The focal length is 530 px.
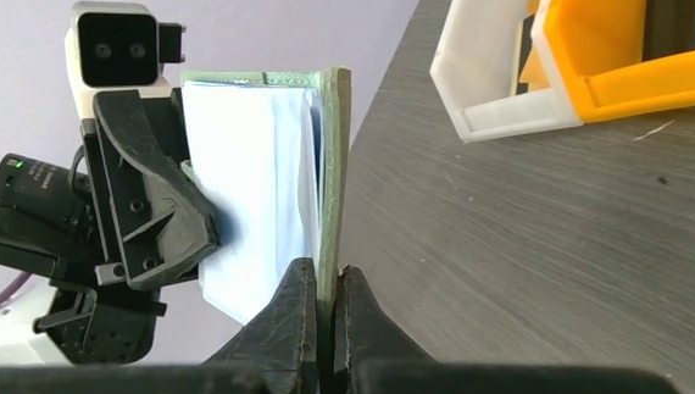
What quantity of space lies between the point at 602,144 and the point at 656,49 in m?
0.065

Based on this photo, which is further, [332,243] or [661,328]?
[661,328]

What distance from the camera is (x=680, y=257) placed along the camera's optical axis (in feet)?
0.926

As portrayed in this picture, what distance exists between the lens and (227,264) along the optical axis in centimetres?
21.1

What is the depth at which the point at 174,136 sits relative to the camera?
10.86 inches

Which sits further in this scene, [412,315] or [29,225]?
[412,315]

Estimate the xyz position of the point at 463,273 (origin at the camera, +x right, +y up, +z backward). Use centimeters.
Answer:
(9.5, -6.3, -42.9)

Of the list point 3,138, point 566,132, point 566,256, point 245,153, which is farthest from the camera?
point 3,138

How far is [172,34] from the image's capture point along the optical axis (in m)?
0.305

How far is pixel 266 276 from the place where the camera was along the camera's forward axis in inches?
7.47

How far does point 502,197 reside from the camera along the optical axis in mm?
422

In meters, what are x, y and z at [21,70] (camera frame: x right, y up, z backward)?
(-0.394, 0.153, -0.632)

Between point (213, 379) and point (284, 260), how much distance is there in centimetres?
14.7

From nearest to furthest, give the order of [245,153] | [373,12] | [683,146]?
[245,153], [683,146], [373,12]

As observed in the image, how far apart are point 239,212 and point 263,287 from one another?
0.029 m

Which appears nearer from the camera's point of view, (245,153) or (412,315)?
(245,153)

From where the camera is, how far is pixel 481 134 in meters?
0.424

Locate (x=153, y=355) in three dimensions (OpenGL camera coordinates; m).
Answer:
(-0.294, -0.239, -0.782)

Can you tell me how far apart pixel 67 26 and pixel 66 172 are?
0.392m

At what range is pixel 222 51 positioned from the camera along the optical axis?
27.75 inches

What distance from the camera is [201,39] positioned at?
0.692 metres

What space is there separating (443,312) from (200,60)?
18.51 inches

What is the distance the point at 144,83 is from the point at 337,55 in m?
0.483
